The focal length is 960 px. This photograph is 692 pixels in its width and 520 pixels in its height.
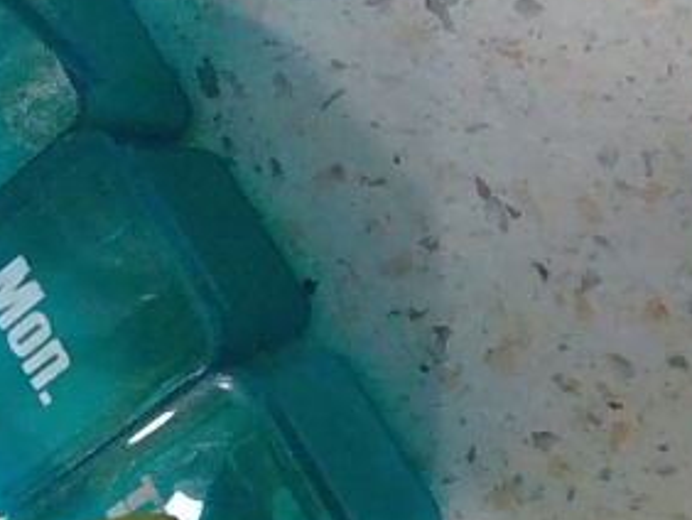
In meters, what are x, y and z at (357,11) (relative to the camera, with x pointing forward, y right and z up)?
(0.113, 0.001, 0.029)

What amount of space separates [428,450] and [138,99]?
0.052m

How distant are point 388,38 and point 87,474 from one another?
0.058 m

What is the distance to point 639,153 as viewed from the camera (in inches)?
3.93

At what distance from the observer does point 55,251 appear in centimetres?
10.6

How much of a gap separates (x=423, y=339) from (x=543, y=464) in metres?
0.020

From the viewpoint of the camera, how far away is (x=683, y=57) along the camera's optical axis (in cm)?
9.7

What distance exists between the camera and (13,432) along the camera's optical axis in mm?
109

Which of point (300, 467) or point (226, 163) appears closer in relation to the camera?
point (300, 467)

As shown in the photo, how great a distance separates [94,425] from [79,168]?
0.027 metres

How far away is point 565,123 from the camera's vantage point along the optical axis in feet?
0.339

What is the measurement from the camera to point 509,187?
0.350ft

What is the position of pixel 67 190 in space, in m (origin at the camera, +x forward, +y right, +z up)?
(0.105, -0.028, 0.007)

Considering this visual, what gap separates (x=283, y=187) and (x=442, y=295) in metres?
0.024

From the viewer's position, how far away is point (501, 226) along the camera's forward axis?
0.107 meters

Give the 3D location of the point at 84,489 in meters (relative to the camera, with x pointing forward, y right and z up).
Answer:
(0.107, -0.027, -0.024)

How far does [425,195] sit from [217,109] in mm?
30

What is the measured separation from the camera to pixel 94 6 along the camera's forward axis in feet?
0.381

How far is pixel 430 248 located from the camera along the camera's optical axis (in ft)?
0.366
